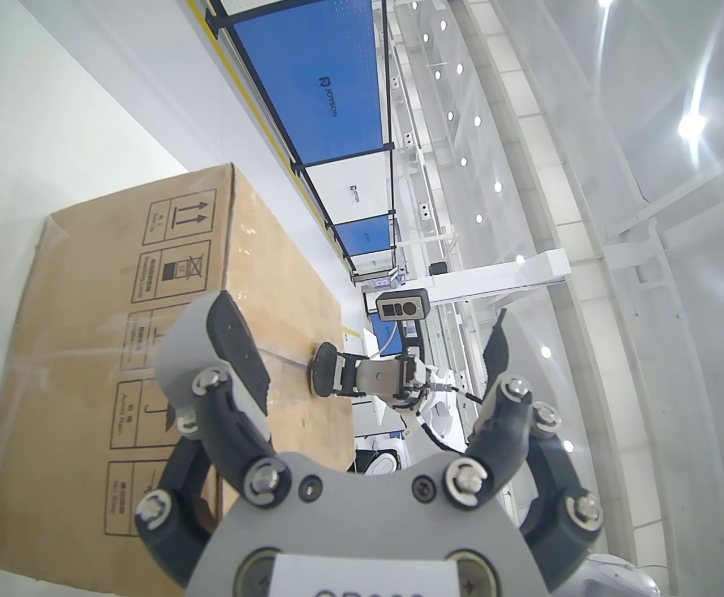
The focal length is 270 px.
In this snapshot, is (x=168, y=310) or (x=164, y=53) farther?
(x=164, y=53)

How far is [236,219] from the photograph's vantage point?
16.7 centimetres

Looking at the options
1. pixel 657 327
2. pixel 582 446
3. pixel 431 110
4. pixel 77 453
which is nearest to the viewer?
pixel 77 453

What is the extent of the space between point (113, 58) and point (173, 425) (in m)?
1.443

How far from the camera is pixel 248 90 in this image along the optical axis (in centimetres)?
196.9

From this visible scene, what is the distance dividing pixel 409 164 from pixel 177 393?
26.217 feet

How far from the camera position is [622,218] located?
435.5 cm

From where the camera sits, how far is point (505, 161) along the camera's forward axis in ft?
19.560

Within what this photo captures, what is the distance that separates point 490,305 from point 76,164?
26.360 feet

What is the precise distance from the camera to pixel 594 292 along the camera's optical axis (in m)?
4.735

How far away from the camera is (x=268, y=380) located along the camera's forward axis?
11.0cm

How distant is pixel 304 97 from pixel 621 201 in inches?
207.53

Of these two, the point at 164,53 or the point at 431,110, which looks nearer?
the point at 164,53

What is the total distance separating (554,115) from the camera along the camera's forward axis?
201.96 inches

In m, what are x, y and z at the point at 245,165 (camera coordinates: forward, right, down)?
(1.802, -0.831, -0.908)

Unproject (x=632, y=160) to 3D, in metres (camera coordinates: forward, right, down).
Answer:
(3.977, 4.249, -2.225)

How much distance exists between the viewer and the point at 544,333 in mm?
5893

